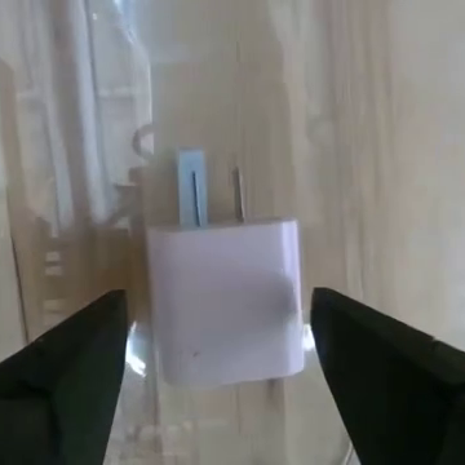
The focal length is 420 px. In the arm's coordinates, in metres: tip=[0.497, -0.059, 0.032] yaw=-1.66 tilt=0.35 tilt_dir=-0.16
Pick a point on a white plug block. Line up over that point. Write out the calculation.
White plug block: at (226, 300)
Going straight down, the gripper lands at: (224, 298)
Gap right in the image ≈ 0.001 m
Gap up in the image ≈ 0.000 m
Image right, in the arm's axes = (cos(yaw), sin(yaw)) = (cos(-1.66), sin(-1.66)) = (-0.089, -0.996)
Image up, in the arm's axes = (-sin(yaw), cos(yaw)) = (0.996, -0.089)
Move = gap right * image right + gap up * image up = 0.001 * (-0.089, -0.996) + 0.000 * (0.996, -0.089) = (0.000, -0.001) m
New position = tip + move = (0.497, -0.059) + (0.000, -0.001) = (0.497, -0.060) m
Length of the move = sqrt(0.000^2 + (-0.001)^2) = 0.001 m
Lined up before the move (within 0.02 m)? 0.001 < 0.02, so yes
